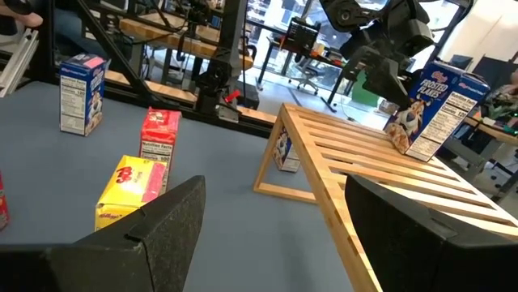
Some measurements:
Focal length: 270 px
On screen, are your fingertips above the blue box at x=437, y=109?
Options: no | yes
no

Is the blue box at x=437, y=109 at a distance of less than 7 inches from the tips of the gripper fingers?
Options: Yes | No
No

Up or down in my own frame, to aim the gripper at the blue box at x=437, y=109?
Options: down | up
down

